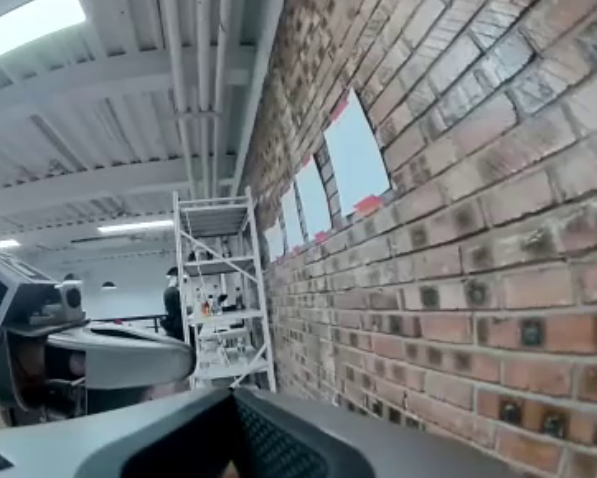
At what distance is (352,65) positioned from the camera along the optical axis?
2.031 ft

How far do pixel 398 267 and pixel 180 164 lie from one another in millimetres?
2922

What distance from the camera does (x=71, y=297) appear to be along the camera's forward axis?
145 millimetres

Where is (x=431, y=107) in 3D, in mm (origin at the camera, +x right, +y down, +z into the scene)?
(254, -240, 435)

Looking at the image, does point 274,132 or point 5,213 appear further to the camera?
point 5,213

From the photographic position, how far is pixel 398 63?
1.568ft

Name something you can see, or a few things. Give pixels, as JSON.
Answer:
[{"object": "shelf rack", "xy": [221, 284]}]

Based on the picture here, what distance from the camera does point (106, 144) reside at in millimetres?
2127

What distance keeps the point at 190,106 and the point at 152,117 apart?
755mm

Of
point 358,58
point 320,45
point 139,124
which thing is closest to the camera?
point 358,58

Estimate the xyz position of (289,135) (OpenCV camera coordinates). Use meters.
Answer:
(-0.029, -0.471, 1.113)

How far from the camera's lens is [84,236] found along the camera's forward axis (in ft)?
9.811

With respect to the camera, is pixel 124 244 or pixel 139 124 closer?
pixel 139 124

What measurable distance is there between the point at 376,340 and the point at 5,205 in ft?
14.264

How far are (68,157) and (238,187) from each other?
210.1 cm

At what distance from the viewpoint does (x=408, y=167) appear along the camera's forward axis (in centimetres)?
51.5

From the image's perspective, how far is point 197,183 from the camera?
2.827m

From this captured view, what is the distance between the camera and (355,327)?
0.734 m
